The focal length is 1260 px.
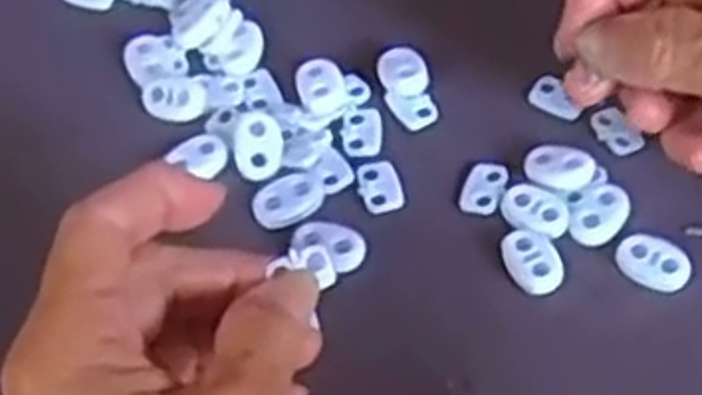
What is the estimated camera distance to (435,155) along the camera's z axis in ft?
1.33

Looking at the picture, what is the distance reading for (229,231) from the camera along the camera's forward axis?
1.283 ft

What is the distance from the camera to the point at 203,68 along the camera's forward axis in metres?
0.43

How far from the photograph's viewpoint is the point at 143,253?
0.34 m

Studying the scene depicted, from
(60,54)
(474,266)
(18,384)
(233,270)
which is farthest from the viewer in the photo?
(60,54)

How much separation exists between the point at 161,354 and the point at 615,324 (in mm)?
130

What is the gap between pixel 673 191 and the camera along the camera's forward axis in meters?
0.38

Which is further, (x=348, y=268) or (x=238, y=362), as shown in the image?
(x=348, y=268)

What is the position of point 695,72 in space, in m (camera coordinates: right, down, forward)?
(0.095, -0.035, 0.341)

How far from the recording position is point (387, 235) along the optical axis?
39.0 centimetres

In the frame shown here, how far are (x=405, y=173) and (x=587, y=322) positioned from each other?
0.257 ft

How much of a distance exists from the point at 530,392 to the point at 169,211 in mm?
113

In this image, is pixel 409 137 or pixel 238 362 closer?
pixel 238 362

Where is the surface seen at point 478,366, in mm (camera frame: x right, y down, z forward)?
(37, 49, 360)

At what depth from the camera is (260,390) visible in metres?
0.30

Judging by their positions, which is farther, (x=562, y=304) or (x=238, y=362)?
(x=562, y=304)

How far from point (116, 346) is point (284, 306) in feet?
0.17

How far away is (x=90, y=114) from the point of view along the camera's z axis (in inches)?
16.99

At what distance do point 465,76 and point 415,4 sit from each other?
3.8 centimetres

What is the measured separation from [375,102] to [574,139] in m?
0.07

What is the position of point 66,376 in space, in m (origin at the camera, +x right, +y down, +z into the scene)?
(-0.064, 0.041, 0.291)

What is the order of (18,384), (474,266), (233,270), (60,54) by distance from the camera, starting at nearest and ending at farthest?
(18,384)
(233,270)
(474,266)
(60,54)

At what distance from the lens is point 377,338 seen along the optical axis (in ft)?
1.21
